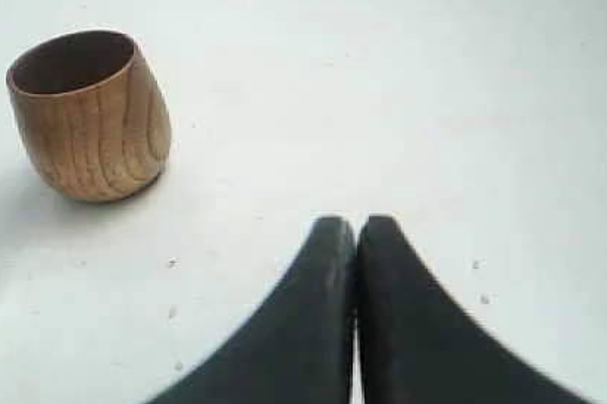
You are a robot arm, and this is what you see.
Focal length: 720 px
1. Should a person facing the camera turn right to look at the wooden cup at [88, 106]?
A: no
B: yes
B
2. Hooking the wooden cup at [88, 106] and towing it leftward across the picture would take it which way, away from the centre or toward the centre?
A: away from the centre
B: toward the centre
A
